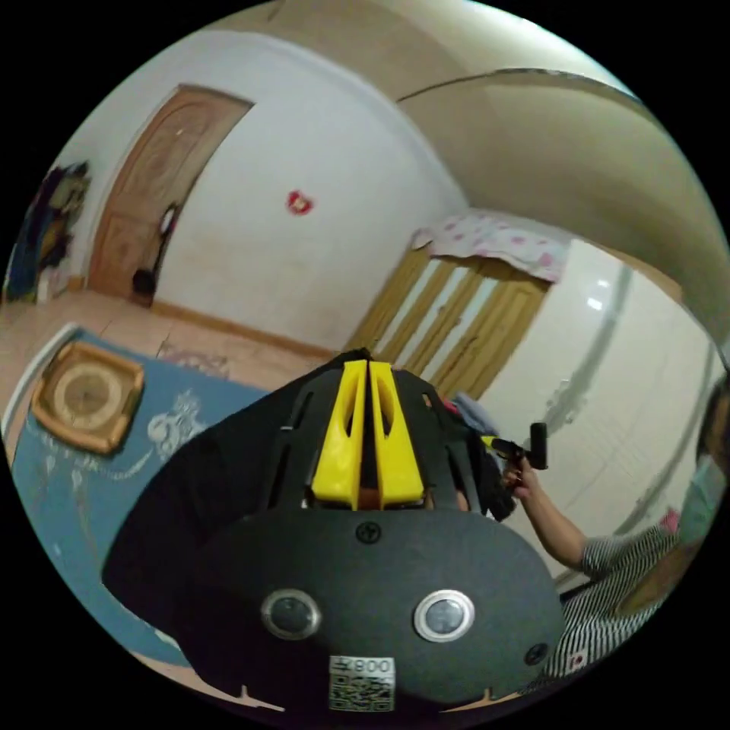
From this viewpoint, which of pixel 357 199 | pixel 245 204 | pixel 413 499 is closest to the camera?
pixel 413 499

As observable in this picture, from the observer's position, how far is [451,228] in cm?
218.2

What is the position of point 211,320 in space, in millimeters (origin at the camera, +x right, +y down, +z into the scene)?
(-1779, -593, 2036)

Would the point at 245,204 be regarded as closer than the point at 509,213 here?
Yes

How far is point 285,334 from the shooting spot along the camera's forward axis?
2687mm

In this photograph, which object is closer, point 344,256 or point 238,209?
point 238,209

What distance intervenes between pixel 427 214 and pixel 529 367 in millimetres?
2369

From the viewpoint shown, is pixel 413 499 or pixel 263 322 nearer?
pixel 413 499

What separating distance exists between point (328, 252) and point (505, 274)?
1957mm

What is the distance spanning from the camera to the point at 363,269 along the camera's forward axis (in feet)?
8.625

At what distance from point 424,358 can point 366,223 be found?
5.712ft

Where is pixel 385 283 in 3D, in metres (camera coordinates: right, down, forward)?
(0.269, -1.282, 2.929)

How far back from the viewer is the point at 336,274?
2497 mm

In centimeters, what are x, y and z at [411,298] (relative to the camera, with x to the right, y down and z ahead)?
(57.5, -93.7, 259.3)

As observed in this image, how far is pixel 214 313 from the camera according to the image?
80.70 inches

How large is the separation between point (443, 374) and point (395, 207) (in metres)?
2.110

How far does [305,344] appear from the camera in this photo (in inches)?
112.91

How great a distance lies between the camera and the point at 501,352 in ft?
5.622

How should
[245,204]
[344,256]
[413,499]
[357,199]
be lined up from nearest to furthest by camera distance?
[413,499]
[245,204]
[357,199]
[344,256]

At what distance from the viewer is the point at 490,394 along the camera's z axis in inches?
65.72

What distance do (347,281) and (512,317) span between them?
1985mm

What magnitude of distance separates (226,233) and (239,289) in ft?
2.083

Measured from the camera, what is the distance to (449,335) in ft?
7.040
